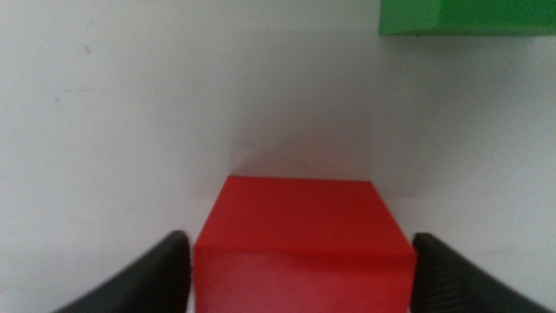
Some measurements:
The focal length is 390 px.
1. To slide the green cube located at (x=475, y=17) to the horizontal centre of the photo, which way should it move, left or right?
left
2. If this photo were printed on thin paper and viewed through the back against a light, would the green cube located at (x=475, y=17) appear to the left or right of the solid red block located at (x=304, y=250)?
left
